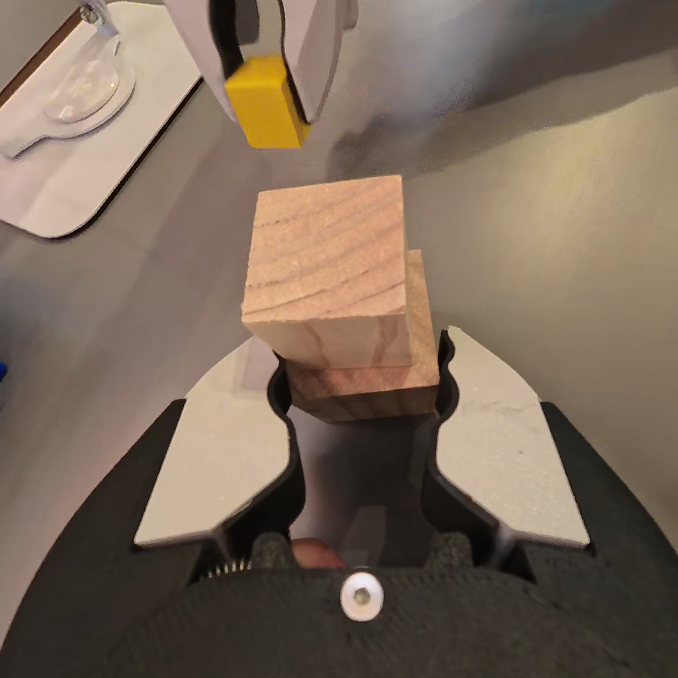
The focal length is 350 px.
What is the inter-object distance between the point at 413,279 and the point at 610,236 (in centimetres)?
11.7

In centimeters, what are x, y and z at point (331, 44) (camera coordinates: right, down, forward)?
(-0.2, -11.0, 13.6)

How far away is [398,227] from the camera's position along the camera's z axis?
83mm

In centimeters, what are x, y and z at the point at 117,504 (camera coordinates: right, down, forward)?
(-4.1, 3.1, 6.7)

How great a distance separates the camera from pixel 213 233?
22.0cm

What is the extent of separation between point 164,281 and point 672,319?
0.26 metres

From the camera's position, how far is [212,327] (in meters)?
0.20

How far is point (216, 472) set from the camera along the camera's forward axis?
0.07 m

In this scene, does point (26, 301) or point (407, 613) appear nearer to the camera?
point (407, 613)

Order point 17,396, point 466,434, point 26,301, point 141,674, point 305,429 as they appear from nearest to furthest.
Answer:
point 141,674 → point 466,434 → point 305,429 → point 17,396 → point 26,301

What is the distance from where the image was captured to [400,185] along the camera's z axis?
3.39 inches

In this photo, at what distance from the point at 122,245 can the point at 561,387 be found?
0.859ft

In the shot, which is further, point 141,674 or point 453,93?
point 453,93

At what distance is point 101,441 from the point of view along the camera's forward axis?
184 millimetres

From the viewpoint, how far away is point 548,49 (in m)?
0.21

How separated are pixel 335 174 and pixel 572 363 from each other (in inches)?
6.57

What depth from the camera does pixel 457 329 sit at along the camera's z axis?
11.8 centimetres

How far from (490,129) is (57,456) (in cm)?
29.5

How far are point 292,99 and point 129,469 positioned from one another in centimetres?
14.7

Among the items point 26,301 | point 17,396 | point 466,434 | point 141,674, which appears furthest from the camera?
point 26,301

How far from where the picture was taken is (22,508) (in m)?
0.18

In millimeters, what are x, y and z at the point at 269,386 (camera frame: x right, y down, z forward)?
(-18, 13, 95)

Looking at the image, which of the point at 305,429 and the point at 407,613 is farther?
the point at 305,429
